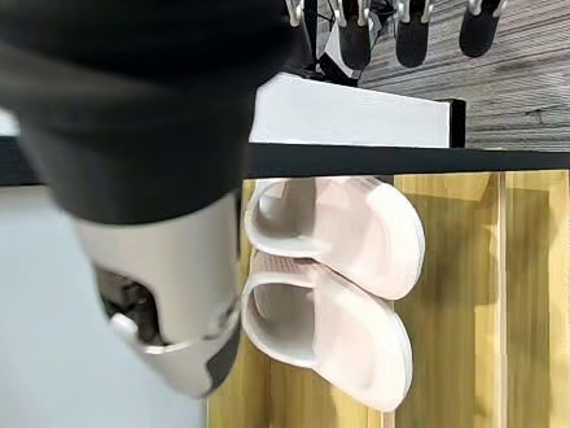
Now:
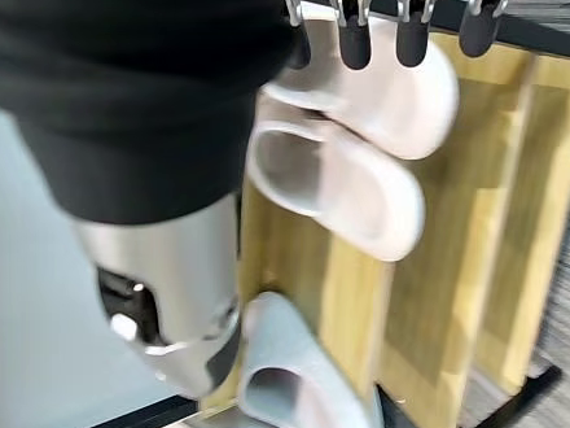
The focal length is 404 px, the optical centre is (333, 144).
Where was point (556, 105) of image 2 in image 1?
[537, 206]
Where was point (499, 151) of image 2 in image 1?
[488, 264]
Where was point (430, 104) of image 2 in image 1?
[401, 249]
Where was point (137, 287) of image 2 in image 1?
on the gripper
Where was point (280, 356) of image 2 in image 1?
out of view
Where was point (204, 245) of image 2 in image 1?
on the gripper
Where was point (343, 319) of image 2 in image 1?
out of view
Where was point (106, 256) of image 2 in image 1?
on the gripper
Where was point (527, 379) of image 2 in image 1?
out of view
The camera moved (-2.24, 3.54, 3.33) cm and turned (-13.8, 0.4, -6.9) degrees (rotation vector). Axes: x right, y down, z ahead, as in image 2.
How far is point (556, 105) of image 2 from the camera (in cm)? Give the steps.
In image 1: (537, 206)
Lens distortion: small
Without the rotation = (537, 206) rotated by (13.8, -0.4, 6.9) degrees = (528, 132)
Disparity in x = 528 - 556 = -28 px
Pixels from centre = 528 - 333 = 195 px
Depth = (focal length * move right - pixels from centre * move ahead) / disparity = (404 * (-2.24) - 195 * 3.33) / (-28) = (-904.96 - 649.35) / (-28) = -1554.31 / (-28) = 55.5 cm
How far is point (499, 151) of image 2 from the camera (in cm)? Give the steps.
In image 1: (488, 264)
Lens distortion: small
Without the rotation = (488, 264) rotated by (13.8, -0.4, 6.9) degrees = (469, 180)
Disparity in x = 469 - 499 = -30 px
Pixels from centre = 469 - 333 = 136 px
Depth = (focal length * move right - pixels from centre * move ahead) / disparity = (404 * (-2.24) - 136 * 3.33) / (-30) = (-904.96 - 452.88) / (-30) = -1357.84 / (-30) = 45.3 cm
